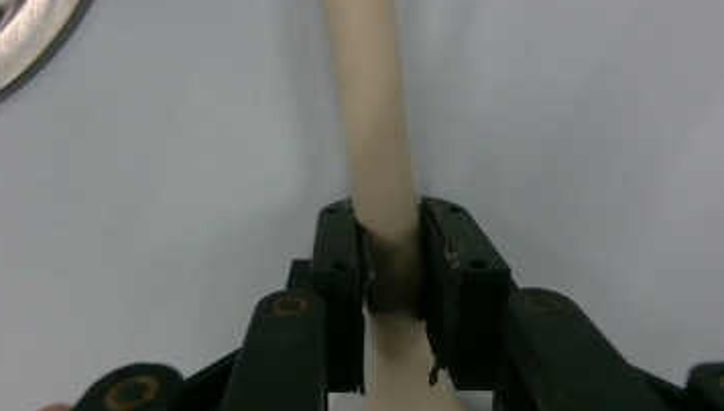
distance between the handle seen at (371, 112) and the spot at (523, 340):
2.0 in
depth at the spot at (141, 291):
5.0 in
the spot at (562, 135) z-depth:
5.0 in
